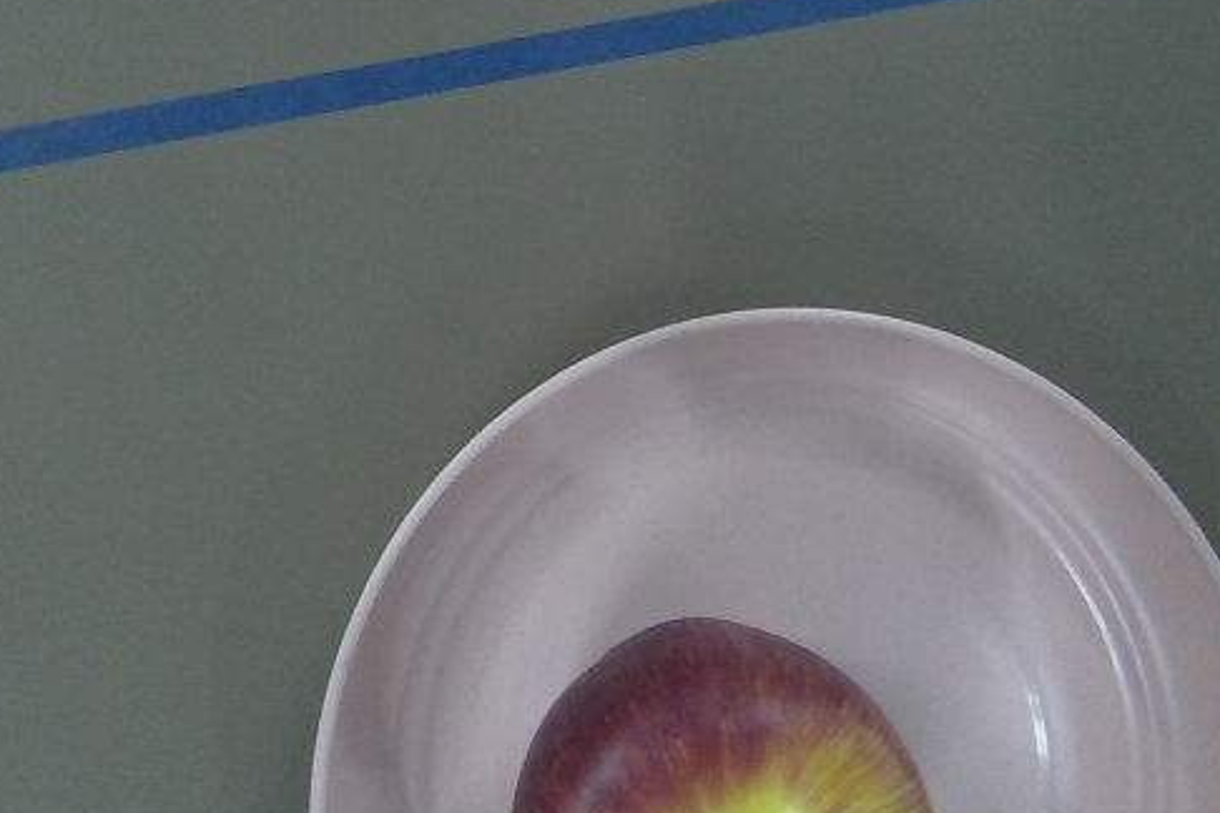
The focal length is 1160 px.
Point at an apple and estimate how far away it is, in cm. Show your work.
Location: (711, 754)
Edge pixels: (528, 751), (904, 751)
Size in pixels = 904 - 528 = 376 px
Real size ≈ 6.6 cm
Depth = focal length * real size / size in pixels = 1160 * 6.6 / 376 = 20.4 cm
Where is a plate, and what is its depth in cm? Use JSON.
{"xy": [857, 485], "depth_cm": 26.1}
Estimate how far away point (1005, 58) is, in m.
0.286
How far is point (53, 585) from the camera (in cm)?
25.9
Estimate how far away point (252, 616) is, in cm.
26.0
